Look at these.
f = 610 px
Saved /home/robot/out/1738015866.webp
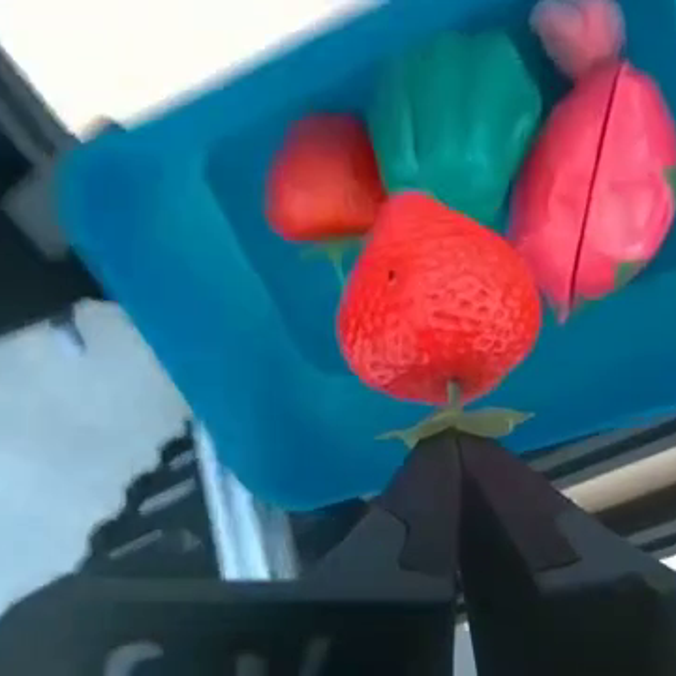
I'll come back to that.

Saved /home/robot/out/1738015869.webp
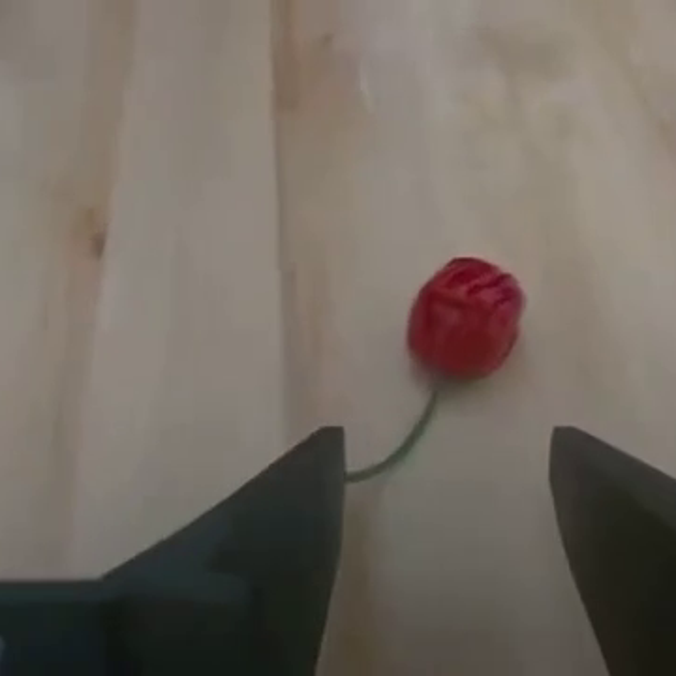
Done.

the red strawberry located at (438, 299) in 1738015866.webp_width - 3.6 cm
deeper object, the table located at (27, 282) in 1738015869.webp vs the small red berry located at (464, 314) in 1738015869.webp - The table
